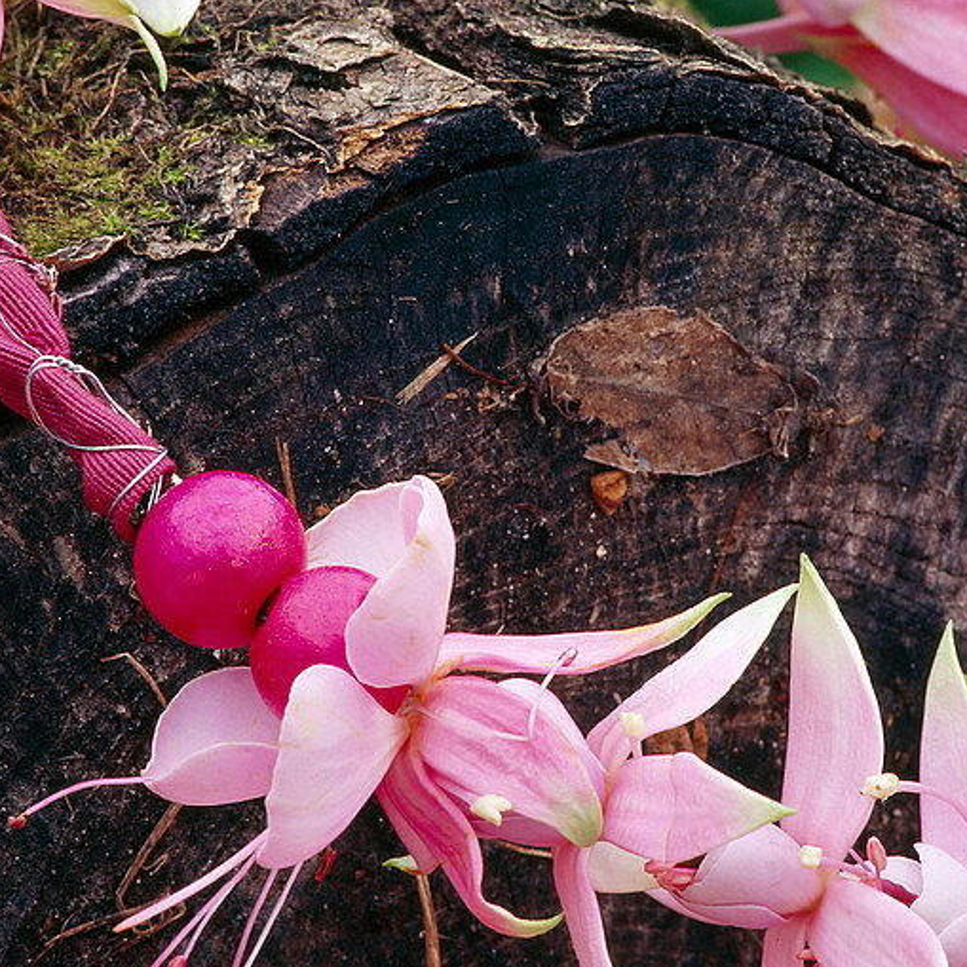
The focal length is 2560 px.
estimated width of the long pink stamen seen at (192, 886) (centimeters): 0.1
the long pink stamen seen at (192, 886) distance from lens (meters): 0.243
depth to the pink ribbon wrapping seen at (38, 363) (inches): 9.2
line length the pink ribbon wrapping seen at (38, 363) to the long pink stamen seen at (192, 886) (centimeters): 5.2
